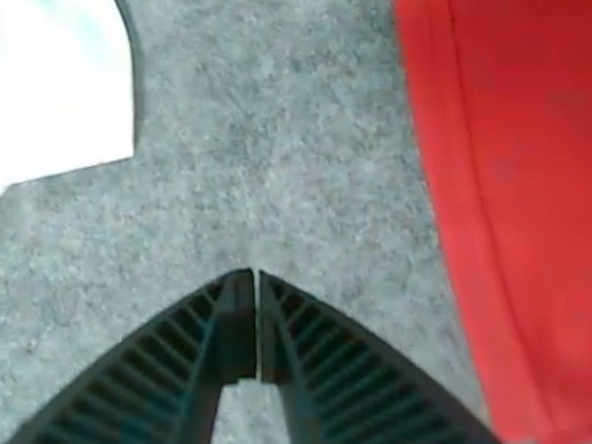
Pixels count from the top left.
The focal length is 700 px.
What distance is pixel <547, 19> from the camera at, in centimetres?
Estimated at 20.9 centimetres.
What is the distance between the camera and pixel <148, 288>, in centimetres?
The camera is 25.1 centimetres from pixel <148, 288>.
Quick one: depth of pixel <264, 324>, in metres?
About 0.123 metres from the camera.
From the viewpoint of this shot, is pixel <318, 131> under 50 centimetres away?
yep
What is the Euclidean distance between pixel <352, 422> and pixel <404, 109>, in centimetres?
It's about 14.9 centimetres.
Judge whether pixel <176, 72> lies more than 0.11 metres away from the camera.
yep
